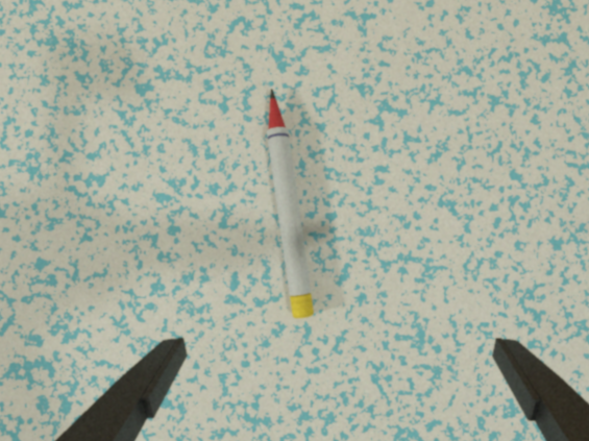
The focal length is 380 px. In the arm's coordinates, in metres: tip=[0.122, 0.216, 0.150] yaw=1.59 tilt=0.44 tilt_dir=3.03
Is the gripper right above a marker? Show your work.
Marker: at (289, 213)
Spot straight below the gripper: (327, 302)
Offset right in the image ≈ -0.022 m
Offset up in the image ≈ 0.054 m
Image right, in the arm's axes = (cos(yaw), sin(yaw)) = (cos(1.59), sin(1.59)) = (-0.019, 1.000)
Image up, in the arm's axes = (-sin(yaw), cos(yaw)) = (-1.000, -0.019)
Move = offset right × image right + offset up × image up = -0.022 × (-0.019, 1.000) + 0.054 × (-1.000, -0.019) = (-0.054, -0.023) m
Goal = tip + move = (0.122, 0.216) + (-0.054, -0.023) = (0.068, 0.193) m
Distance to move = √((-0.054)² + (-0.023)²) = 0.059 m
Lined up (within 0.02 m)? 0.059 ≥ 0.02, so no
